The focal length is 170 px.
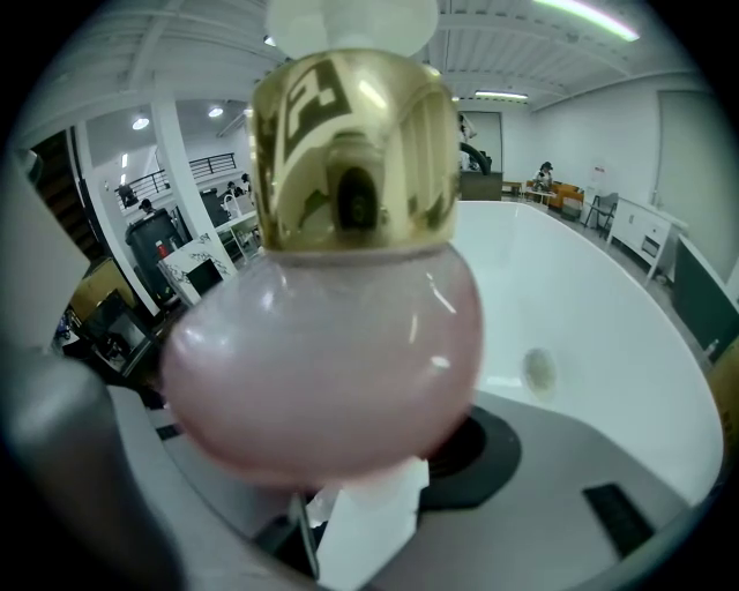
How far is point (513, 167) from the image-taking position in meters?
3.174

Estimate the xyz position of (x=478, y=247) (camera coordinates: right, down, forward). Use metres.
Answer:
(0.693, -0.319, 1.016)

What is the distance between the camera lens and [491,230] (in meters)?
0.949

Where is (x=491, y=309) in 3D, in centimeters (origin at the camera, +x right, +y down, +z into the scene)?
(61.9, 7.1, 80.6)

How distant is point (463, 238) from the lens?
1.030m

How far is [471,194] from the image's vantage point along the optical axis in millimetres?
1571

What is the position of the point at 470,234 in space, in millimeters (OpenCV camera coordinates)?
(634, -398, 1008)

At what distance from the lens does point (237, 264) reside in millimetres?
2040

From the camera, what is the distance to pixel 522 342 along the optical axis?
61.6 cm

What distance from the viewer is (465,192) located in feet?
5.192

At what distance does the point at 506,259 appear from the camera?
973mm

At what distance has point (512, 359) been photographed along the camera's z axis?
0.583 metres
